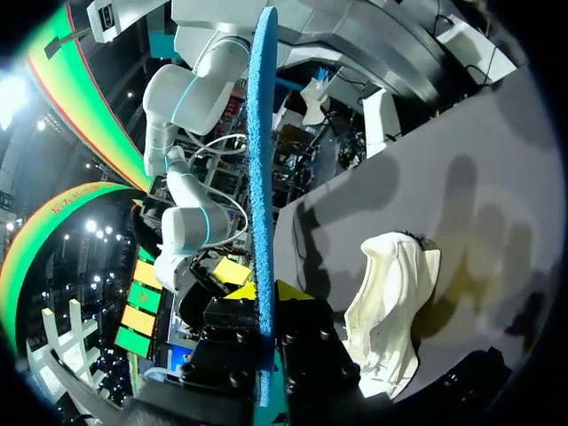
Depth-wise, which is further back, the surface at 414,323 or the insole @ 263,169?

surface at 414,323

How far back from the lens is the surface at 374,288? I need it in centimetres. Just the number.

23.1

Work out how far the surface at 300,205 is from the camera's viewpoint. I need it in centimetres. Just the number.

79.9

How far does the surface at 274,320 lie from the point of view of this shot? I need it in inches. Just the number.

2.8

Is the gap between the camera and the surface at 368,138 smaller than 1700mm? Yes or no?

yes

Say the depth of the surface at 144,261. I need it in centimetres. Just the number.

529.1

